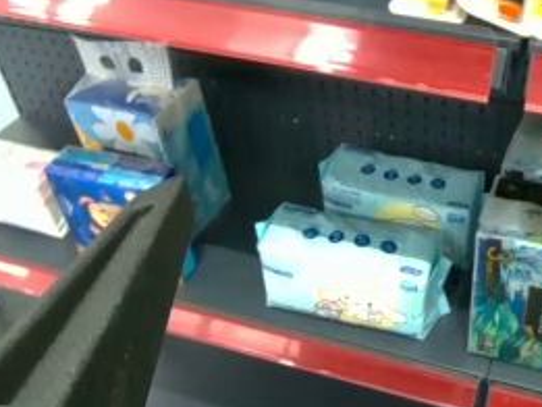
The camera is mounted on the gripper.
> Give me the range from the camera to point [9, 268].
0.96 m
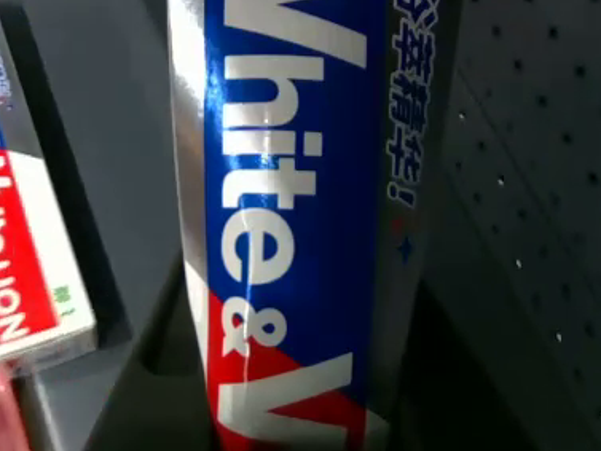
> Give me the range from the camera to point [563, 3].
0.31 m
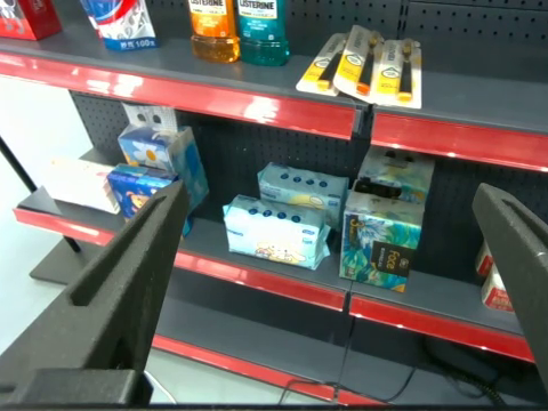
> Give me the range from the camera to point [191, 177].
0.88 m
